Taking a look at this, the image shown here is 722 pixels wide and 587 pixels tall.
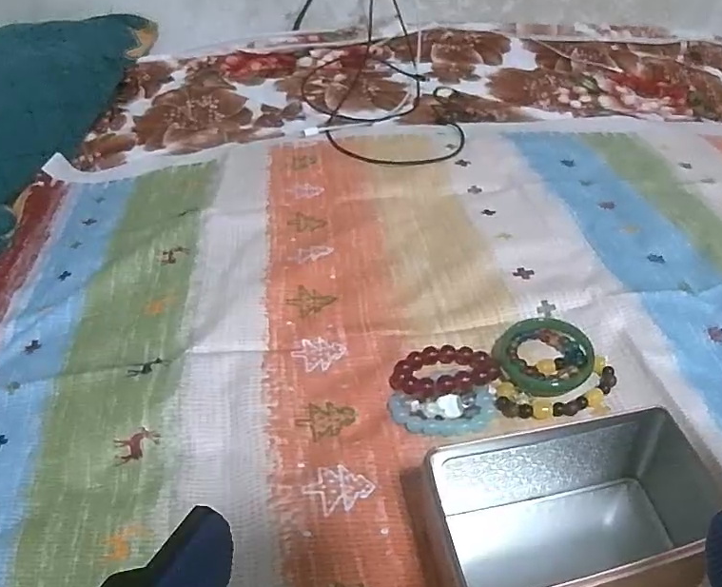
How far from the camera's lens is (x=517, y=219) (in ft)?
1.948

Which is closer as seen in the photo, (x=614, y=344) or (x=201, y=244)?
(x=614, y=344)

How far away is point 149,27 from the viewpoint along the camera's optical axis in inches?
39.87

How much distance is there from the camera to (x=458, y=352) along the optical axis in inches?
17.26

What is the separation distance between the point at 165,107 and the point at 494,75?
55.5 cm

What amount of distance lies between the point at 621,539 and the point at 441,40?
944mm

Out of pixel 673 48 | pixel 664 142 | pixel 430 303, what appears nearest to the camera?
pixel 430 303

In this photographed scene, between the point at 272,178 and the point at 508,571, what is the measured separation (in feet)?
1.757

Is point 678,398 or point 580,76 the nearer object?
point 678,398

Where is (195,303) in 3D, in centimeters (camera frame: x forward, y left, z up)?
(50.8, 14.8, -0.6)

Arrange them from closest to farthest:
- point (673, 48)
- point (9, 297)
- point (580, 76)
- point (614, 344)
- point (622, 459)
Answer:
point (622, 459) < point (614, 344) < point (9, 297) < point (580, 76) < point (673, 48)

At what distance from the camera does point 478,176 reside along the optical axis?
26.77 inches

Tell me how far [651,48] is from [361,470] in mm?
1076

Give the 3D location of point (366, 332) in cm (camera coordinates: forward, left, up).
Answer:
(46.5, -0.4, -3.1)

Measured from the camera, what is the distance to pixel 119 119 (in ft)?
2.932

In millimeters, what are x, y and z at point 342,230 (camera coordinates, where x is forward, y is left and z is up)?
(591, 19, 63)

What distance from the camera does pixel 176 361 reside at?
0.448 m

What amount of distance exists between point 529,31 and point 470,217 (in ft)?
2.121

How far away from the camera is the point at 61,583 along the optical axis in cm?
29.2

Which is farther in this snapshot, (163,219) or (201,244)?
(163,219)

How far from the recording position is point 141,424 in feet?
1.302

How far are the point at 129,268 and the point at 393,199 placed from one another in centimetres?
29.1

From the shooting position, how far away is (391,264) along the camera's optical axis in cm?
54.2
